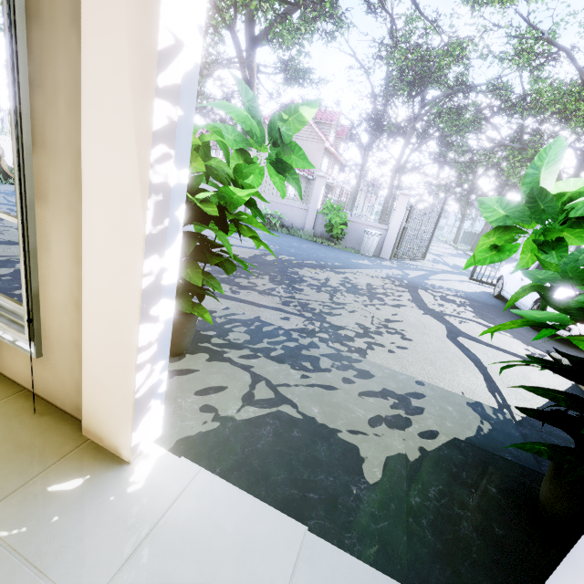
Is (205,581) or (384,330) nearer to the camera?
(205,581)

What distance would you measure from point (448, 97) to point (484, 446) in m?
35.9

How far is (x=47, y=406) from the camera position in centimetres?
141

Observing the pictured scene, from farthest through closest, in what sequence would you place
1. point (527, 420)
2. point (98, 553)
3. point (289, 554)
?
1. point (527, 420)
2. point (289, 554)
3. point (98, 553)

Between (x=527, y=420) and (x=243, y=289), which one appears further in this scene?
(x=243, y=289)

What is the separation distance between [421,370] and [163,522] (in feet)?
9.99

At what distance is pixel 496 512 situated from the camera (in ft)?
4.64

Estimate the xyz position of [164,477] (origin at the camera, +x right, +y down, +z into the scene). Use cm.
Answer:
(-53, 77, 121)

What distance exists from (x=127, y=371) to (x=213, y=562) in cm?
72

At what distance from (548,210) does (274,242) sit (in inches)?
315

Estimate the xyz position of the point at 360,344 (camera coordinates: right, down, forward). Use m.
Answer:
(0.87, 0.66, 3.67)

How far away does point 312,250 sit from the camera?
9523mm

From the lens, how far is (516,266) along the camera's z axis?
6.59 feet

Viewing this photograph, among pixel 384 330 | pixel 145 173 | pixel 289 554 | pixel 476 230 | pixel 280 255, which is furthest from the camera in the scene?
pixel 476 230

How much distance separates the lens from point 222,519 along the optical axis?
3.65ft

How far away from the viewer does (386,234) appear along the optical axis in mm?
11398

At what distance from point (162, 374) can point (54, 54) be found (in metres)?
1.19

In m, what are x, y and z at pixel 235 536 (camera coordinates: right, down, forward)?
(-0.21, 0.90, 1.07)

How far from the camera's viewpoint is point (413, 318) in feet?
16.8

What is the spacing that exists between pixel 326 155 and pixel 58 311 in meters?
30.6

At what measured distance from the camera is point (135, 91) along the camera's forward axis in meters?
0.83

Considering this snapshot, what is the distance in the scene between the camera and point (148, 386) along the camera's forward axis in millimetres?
1186

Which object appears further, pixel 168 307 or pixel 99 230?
pixel 168 307
